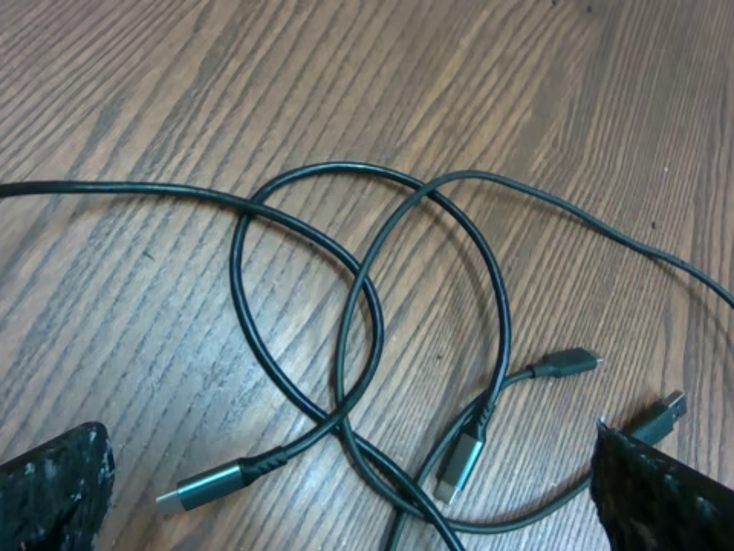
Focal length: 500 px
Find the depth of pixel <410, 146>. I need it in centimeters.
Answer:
About 25.1 cm
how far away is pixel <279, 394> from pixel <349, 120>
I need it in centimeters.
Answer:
About 13.7 cm
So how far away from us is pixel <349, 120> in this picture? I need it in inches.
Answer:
About 9.7 in
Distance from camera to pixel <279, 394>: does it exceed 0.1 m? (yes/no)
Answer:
Yes
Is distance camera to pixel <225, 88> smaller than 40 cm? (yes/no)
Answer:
Yes
